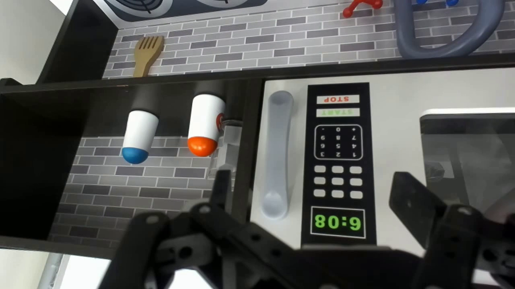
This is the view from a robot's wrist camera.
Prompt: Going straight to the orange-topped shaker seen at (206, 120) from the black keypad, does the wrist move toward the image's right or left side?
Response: Left.

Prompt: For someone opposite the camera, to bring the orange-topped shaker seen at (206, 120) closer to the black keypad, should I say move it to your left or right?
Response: Left.

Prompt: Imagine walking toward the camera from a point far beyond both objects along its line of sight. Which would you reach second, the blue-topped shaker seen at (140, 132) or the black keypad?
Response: The black keypad.

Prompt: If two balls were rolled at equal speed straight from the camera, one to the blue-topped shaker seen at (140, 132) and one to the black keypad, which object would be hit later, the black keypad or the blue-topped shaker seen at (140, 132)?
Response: The blue-topped shaker.

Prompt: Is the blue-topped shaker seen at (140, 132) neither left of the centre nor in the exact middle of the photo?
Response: No.

